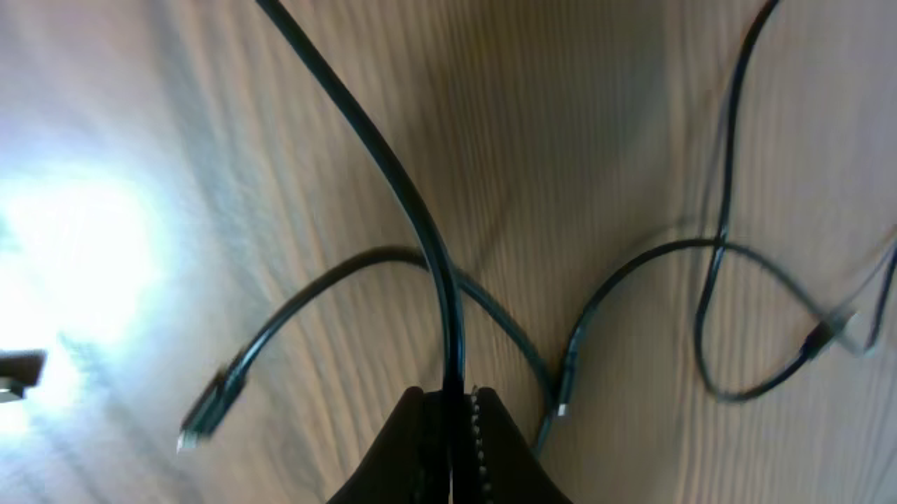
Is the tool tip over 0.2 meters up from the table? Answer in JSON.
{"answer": false}
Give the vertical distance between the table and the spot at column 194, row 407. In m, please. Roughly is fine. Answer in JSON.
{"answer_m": 0.00}
